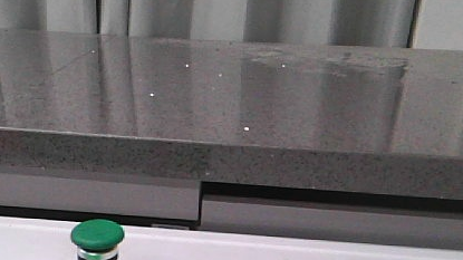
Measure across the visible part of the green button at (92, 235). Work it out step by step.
True span ~ 3.6 cm
Edges: (71, 235), (123, 235)
Span in the image = 123 - 71 = 52 px
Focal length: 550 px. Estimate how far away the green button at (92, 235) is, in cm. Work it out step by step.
Depth = focal length * true span / span in the image = 550 * 3.6 / 52 = 38.1 cm
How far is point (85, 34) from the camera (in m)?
1.030
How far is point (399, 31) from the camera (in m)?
1.022
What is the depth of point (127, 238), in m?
0.542
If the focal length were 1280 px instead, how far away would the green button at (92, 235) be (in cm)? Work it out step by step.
Depth = focal length * true span / span in the image = 1280 * 3.6 / 52 = 88.6 cm
